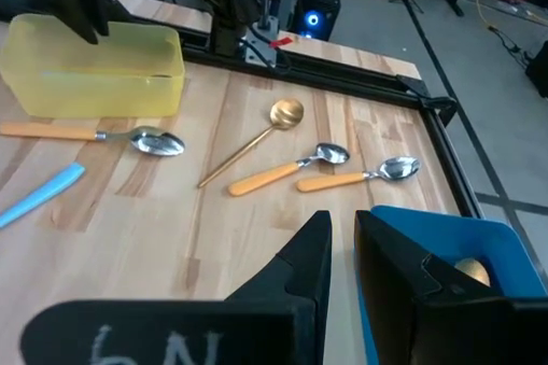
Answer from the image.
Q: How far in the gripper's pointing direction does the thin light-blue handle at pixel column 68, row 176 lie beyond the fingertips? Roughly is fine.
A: To be level with the thin light-blue handle at pixel column 68, row 176, the gripper must still advance 24 centimeters.
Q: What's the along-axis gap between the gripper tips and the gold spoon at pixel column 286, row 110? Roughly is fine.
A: Along the tool axis, the gold spoon at pixel column 286, row 110 sits beyond the tool tip by 42 centimeters.
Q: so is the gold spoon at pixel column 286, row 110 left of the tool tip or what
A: yes
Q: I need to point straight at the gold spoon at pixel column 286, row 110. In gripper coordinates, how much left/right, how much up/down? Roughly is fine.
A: The sideways and vertical offset from the gripper's axis to the gold spoon at pixel column 286, row 110 is 6 centimeters left and 5 centimeters down.
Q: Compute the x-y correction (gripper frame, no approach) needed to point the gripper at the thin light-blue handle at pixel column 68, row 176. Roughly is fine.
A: In the gripper frame, pointing the fingers straight at the thin light-blue handle at pixel column 68, row 176 calls for a shift of 27 centimeters left and 8 centimeters down.
